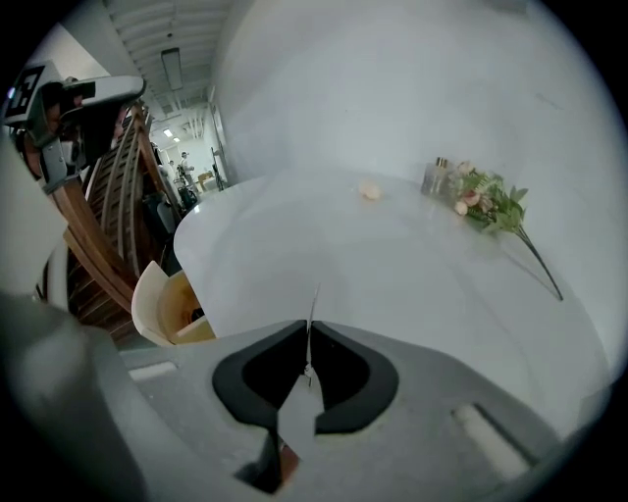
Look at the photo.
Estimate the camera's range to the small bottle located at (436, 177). 0.262 m
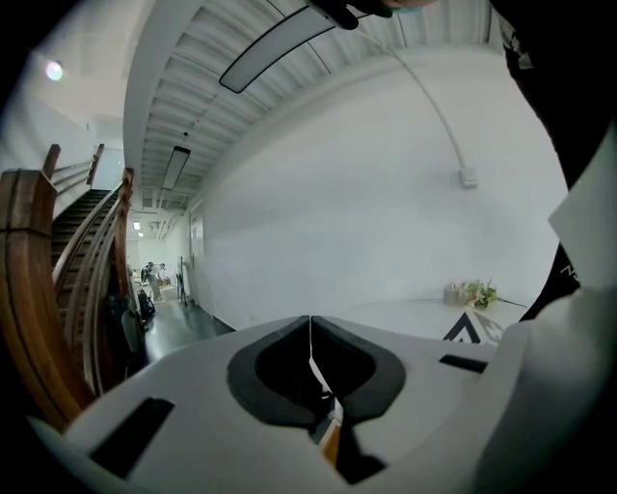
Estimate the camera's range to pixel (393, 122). 0.613 m
